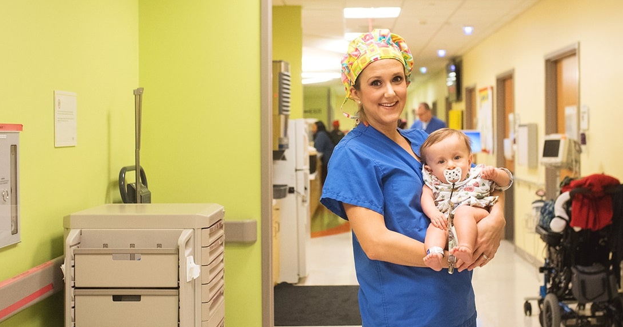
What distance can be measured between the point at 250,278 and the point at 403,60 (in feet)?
5.91

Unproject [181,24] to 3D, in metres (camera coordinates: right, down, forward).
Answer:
(-0.66, -0.71, 3.30)

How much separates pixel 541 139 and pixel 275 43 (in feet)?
10.2

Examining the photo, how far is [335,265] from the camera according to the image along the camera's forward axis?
6868 millimetres

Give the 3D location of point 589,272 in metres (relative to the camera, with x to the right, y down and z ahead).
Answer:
(1.83, 0.72, 4.26)

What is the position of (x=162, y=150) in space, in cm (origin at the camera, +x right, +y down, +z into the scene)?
(-77, -7, 332)

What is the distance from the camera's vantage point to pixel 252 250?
3.29m

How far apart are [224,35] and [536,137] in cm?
476

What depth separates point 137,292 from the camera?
235 centimetres

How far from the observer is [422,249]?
5.16 feet

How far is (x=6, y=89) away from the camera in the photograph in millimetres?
2115

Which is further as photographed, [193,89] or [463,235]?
[193,89]

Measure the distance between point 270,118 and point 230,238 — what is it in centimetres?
64

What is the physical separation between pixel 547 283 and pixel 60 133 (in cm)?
369

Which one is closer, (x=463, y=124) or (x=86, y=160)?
(x=86, y=160)

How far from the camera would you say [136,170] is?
113 inches

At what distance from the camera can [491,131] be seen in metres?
9.19

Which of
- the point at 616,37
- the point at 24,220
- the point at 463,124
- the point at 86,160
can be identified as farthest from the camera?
the point at 463,124

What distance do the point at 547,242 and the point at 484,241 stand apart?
318 cm

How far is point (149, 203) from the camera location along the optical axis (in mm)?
2982

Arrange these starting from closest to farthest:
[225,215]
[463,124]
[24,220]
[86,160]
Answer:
[24,220] < [86,160] < [225,215] < [463,124]

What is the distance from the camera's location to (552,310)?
4.33 metres
